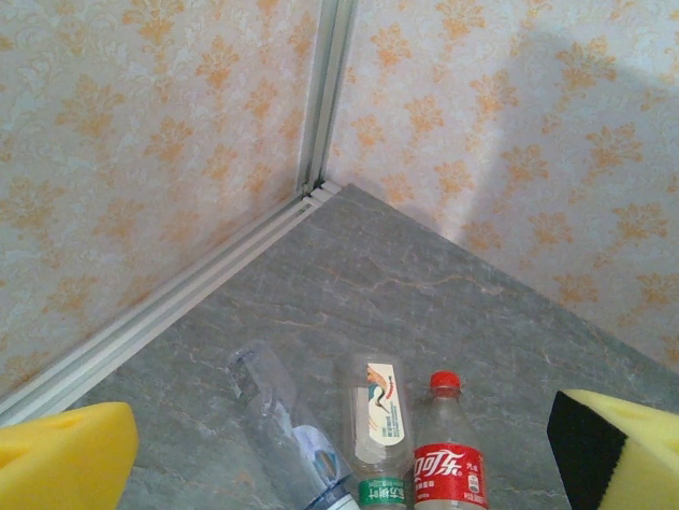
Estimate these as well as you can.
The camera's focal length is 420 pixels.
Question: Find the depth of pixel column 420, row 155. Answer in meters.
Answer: 0.597 m.

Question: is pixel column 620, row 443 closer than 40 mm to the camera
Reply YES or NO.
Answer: NO.

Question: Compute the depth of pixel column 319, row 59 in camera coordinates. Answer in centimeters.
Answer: 56.3 cm.

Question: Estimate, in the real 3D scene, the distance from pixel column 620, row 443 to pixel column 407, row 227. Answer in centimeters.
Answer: 58.4 cm.

